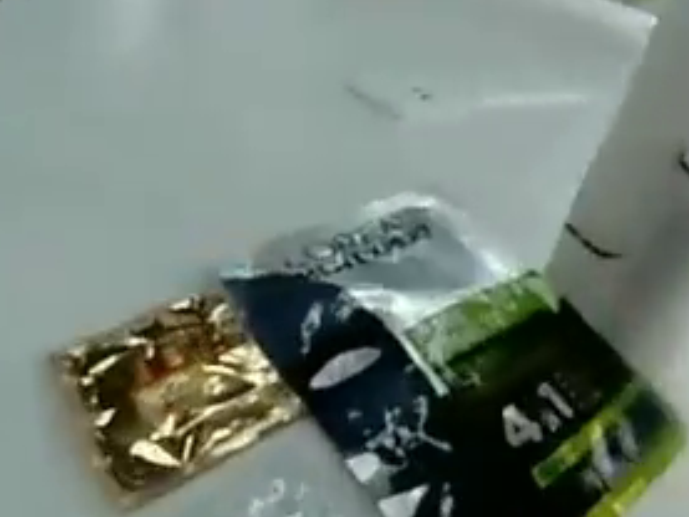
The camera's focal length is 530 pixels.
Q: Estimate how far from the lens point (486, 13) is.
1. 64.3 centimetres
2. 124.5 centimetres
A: 1
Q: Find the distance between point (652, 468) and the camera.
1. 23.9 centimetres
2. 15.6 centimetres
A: 2
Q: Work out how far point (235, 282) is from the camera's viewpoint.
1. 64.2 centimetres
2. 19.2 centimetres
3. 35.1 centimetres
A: 2
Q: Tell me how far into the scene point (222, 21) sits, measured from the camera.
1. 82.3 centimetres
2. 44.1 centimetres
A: 2
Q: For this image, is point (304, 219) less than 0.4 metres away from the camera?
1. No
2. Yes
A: 2
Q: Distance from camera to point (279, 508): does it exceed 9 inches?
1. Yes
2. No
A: 2
